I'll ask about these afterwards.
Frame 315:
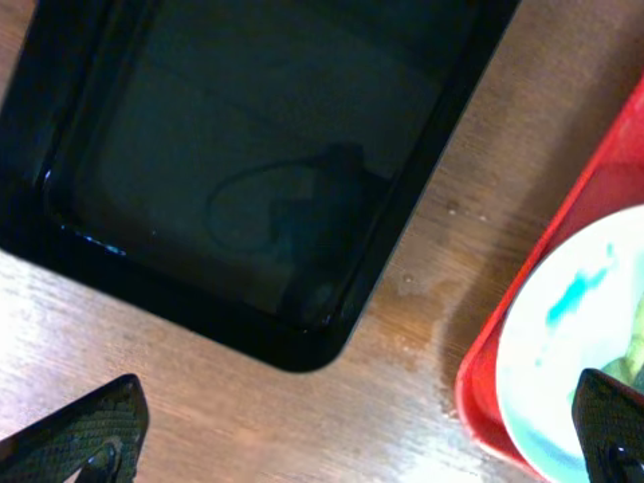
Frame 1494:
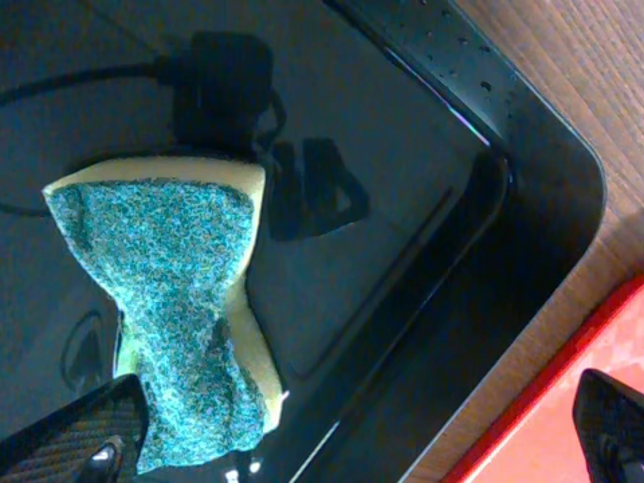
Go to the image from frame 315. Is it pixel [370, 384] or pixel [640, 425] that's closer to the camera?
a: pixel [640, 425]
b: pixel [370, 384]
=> a
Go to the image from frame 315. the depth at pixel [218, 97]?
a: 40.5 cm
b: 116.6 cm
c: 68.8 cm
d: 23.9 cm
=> d
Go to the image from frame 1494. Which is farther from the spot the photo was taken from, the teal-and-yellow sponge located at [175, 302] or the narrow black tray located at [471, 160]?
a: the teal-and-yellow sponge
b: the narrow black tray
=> b
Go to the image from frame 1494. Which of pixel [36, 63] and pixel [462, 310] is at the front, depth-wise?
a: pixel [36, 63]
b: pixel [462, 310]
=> a
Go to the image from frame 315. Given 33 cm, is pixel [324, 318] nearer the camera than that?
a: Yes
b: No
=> a
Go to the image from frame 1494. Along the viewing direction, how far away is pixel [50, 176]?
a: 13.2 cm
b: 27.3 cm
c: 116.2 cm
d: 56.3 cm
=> a
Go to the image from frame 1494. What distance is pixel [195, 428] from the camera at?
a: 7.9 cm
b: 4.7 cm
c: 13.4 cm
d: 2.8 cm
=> c
